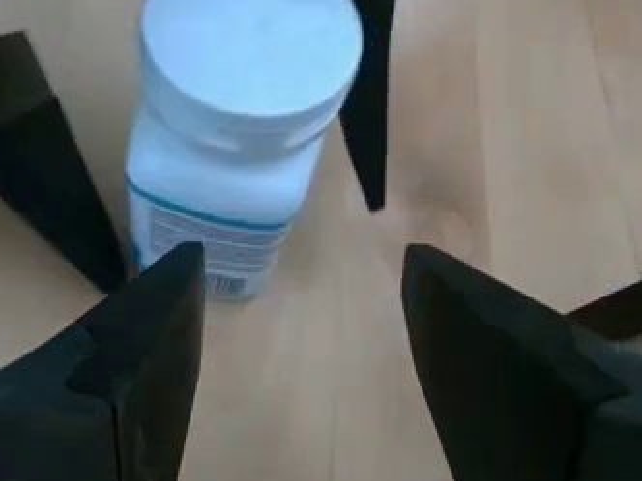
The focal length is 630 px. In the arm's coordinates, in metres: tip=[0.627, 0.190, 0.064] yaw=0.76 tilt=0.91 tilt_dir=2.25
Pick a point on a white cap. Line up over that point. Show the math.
White cap: at (248, 24)
Spot straight below the gripper: (258, 375)
Gap right in the image ≈ -0.012 m
Gap up in the image ≈ 0.041 m
Image right, in the arm's axes = (cos(yaw), sin(yaw)) = (cos(0.76), sin(0.76)) = (0.725, 0.689)
Image up, in the arm's axes = (-sin(yaw), cos(yaw)) = (-0.689, 0.725)
Move = gap right × image right + gap up × image up = -0.012 × (0.725, 0.689) + 0.041 × (-0.689, 0.725) = (-0.037, 0.021) m
Goal = tip + move = (0.627, 0.190) + (-0.037, 0.021) = (0.590, 0.211) m
Distance to move = √((-0.037)² + 0.021²) = 0.043 m
Lined up before the move (within 0.02 m)? 0.043 ≥ 0.02, so no
